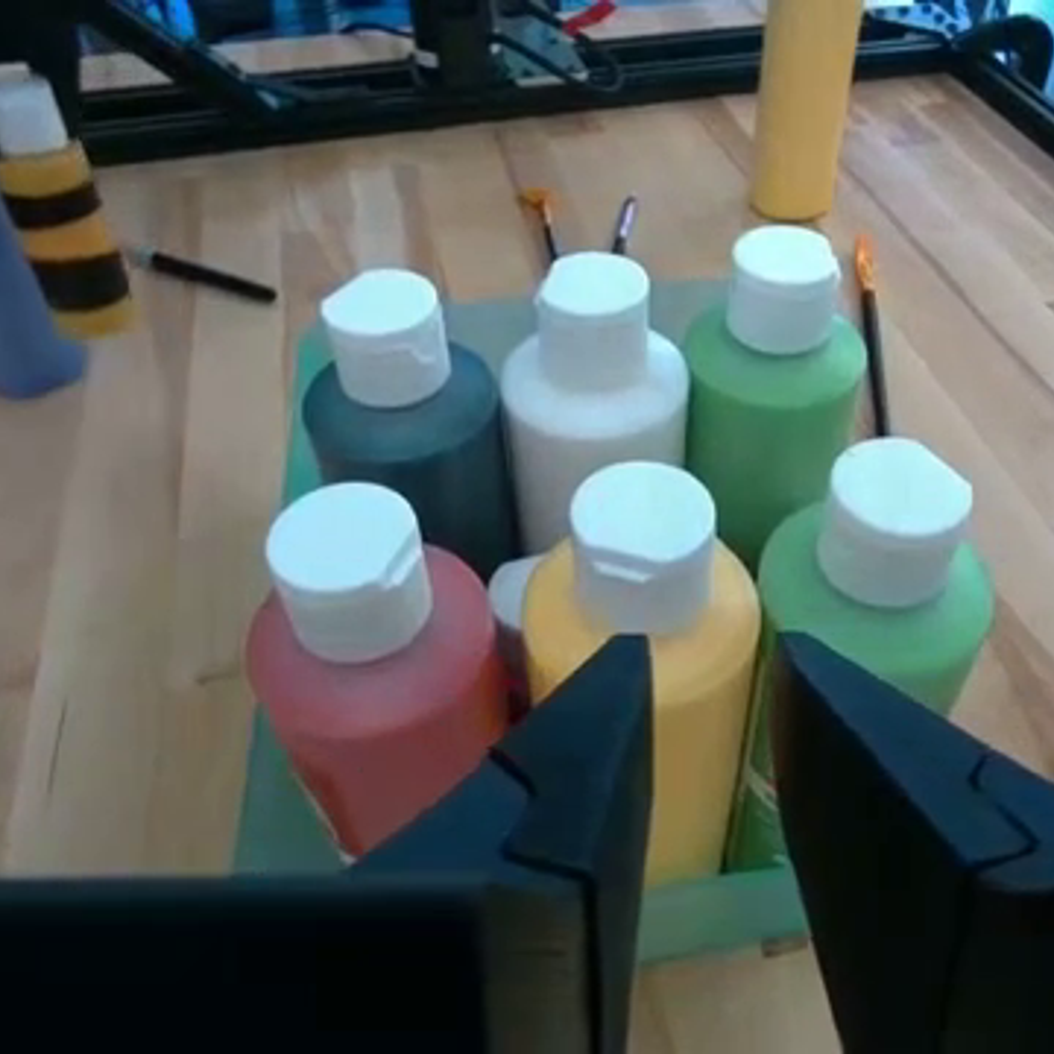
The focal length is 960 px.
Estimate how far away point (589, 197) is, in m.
0.583
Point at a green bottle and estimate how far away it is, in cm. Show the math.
Position in the image: (771, 346)
Edges: (693, 398), (857, 394)
Size in the image = sqrt((857 - 693)**2 + (398 - 394)**2) = 164 px
Physical size ~ 4.3 cm
Depth = focal length * physical size / size in the image = 960 * 4.3 / 164 = 25.2 cm
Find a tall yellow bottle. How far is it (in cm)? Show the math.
Position in the image: (809, 171)
Edges: (760, 101), (844, 114)
Size in the image = sqrt((844 - 760)**2 + (114 - 101)**2) = 85 px
Physical size ~ 4.7 cm
Depth = focal length * physical size / size in the image = 960 * 4.7 / 85 = 53.1 cm
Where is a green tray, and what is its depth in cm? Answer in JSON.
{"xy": [724, 912], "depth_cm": 24.5}
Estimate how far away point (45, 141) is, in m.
0.355
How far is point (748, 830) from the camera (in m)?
0.252
